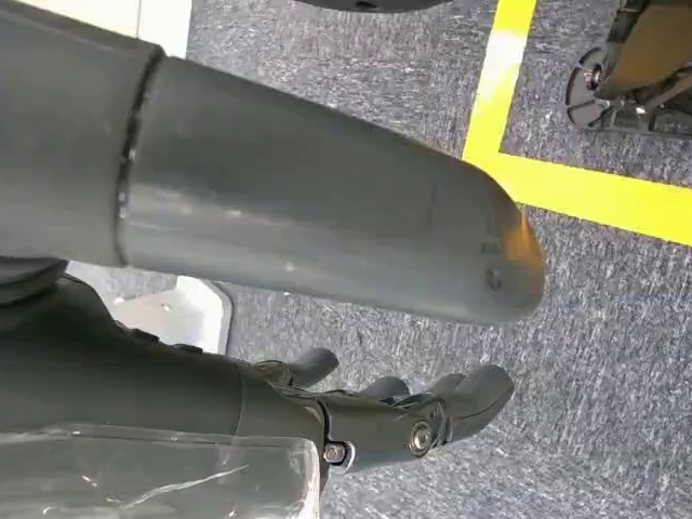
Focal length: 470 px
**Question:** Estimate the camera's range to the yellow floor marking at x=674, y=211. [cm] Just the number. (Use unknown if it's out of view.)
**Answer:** 48.0

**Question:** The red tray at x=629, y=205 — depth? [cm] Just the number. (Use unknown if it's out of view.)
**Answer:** unknown

